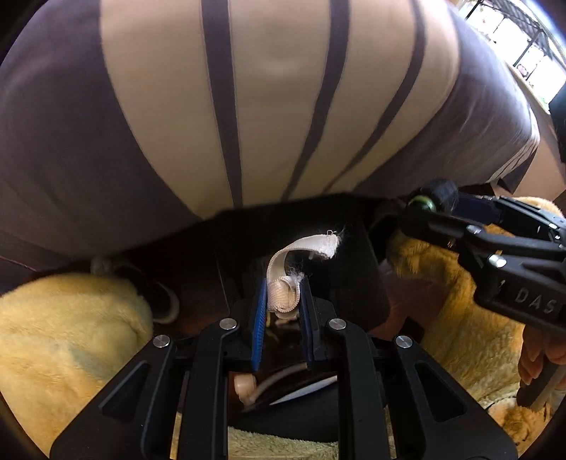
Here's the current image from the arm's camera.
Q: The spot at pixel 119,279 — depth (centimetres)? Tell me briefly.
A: Depth: 25.6 centimetres.
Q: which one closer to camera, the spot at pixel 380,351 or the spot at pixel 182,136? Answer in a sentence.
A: The spot at pixel 380,351 is closer.
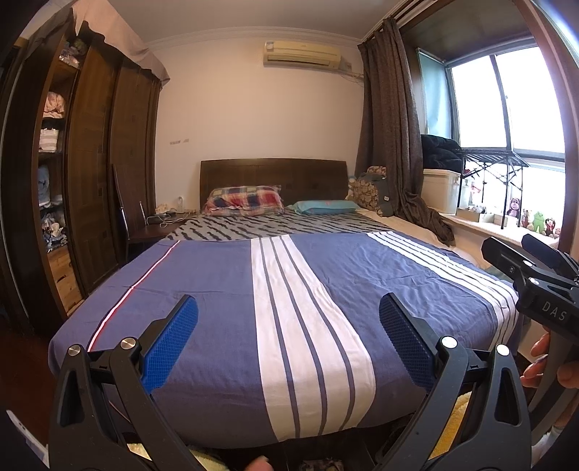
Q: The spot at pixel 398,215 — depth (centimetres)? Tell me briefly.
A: Depth: 166.9 centimetres.
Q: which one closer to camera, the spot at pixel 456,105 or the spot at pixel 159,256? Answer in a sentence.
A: The spot at pixel 159,256 is closer.
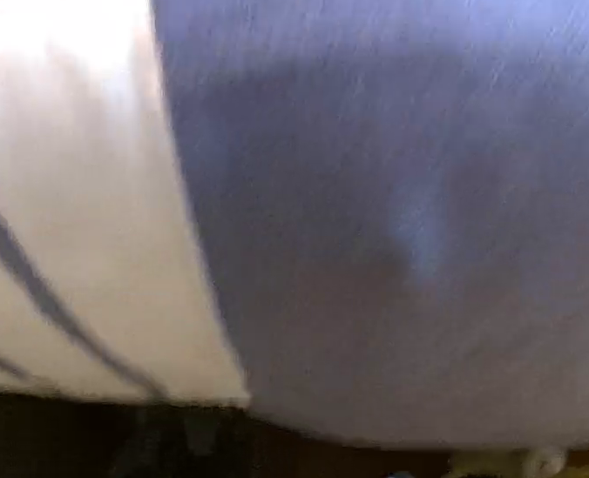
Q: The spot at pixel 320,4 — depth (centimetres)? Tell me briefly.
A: Depth: 7.8 centimetres.
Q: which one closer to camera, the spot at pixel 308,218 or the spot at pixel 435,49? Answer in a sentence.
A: The spot at pixel 435,49 is closer.
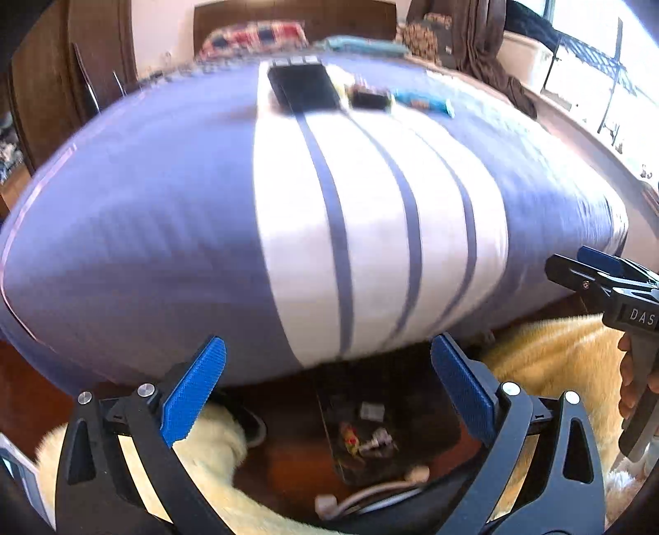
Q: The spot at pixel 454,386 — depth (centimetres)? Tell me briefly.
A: Depth: 8.0 centimetres.
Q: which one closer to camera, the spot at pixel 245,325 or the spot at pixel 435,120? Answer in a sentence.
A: The spot at pixel 245,325 is closer.
